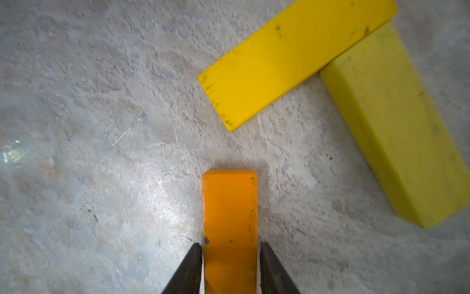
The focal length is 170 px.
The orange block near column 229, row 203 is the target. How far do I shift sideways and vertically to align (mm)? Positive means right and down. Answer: [0, -32]
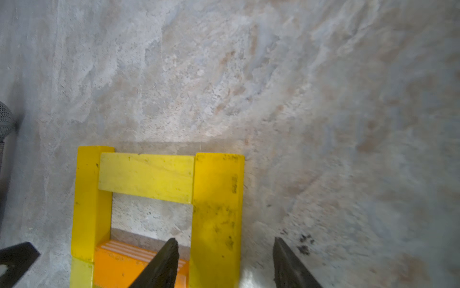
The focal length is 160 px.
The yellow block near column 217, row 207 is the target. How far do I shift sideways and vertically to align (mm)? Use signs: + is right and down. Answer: [-4, -14]
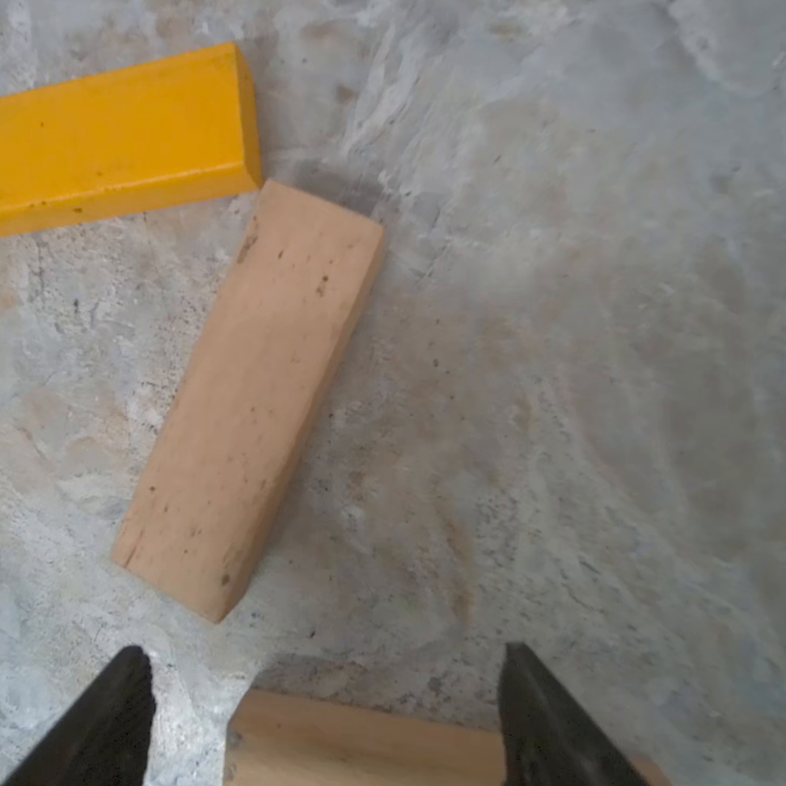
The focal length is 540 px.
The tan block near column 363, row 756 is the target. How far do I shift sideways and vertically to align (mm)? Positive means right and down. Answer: [9, 32]
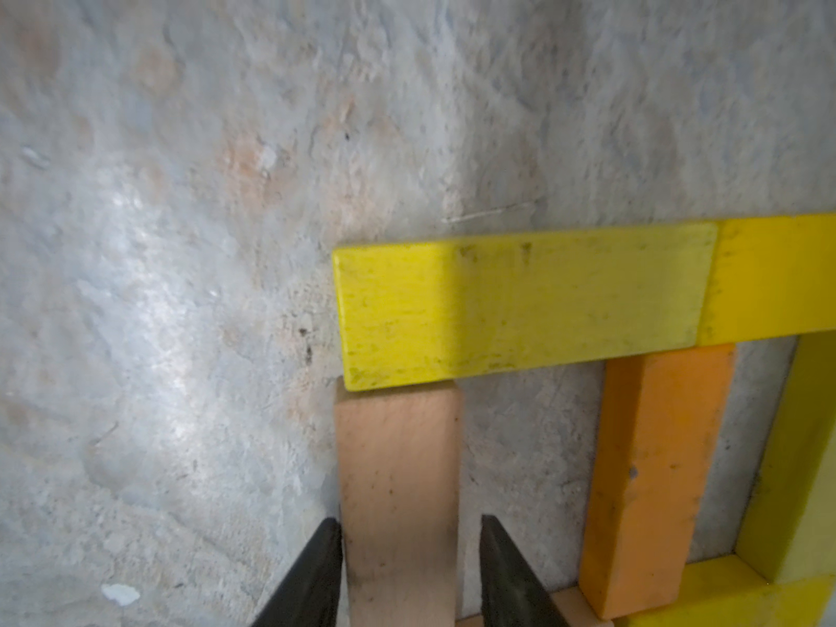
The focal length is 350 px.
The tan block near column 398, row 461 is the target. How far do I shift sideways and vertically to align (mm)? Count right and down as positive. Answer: [-2, -28]
